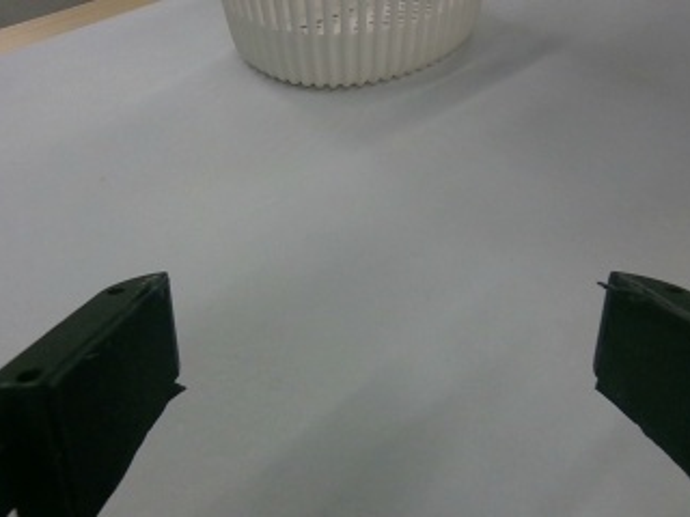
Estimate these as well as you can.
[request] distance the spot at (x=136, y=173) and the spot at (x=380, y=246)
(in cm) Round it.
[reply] 12
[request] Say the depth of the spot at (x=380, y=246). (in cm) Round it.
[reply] 18
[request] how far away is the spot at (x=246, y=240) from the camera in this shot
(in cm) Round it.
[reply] 19
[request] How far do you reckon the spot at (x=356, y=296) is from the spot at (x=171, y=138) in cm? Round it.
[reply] 13
